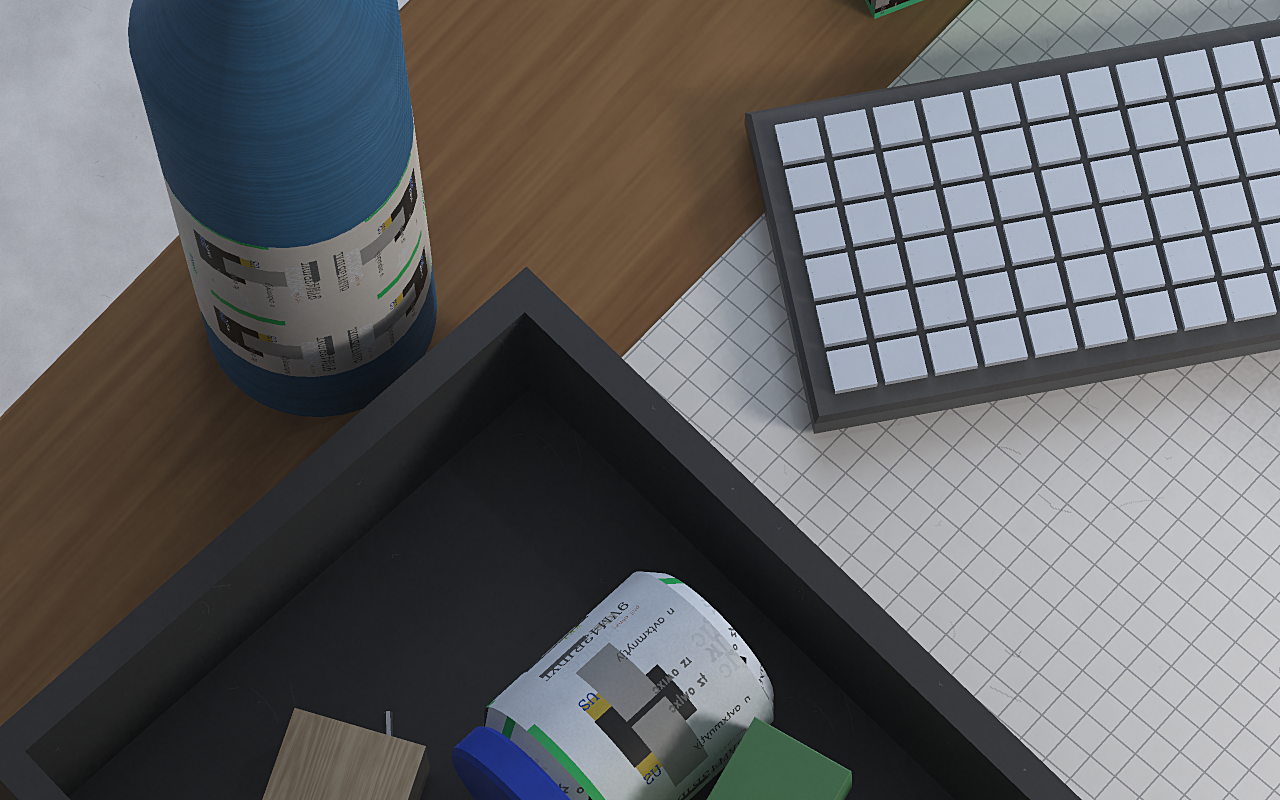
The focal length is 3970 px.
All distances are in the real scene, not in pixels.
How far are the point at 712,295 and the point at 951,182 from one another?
0.100 m

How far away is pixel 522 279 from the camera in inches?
55.94

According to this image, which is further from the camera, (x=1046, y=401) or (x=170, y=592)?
(x=1046, y=401)

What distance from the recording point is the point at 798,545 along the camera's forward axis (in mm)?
1383

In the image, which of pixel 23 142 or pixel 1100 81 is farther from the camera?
pixel 23 142

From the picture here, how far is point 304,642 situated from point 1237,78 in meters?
0.414

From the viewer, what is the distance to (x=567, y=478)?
1469mm

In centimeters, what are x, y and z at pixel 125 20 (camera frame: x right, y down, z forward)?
(-32.4, -23.9, 250.2)

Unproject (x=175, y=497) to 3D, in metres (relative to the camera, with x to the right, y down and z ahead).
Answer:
(-0.172, 0.036, 1.471)

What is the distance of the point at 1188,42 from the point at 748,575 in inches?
11.02

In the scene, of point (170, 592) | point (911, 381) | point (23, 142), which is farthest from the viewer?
point (23, 142)

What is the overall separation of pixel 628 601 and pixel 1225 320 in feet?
0.853

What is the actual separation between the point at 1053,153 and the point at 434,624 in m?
0.295

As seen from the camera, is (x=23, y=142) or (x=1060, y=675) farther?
(x=23, y=142)

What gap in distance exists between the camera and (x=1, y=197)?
2.456m

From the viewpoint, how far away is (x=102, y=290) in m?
2.433

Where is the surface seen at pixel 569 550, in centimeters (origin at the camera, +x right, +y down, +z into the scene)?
(-2.6, 5.5, 145.9)

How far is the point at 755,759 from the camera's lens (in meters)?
1.354

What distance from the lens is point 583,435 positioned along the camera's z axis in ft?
4.829

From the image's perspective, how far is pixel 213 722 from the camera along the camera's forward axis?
4.708 ft

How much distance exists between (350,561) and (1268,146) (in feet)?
1.248

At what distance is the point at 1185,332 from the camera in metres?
1.478

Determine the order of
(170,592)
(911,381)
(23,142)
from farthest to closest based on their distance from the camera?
(23,142)
(911,381)
(170,592)
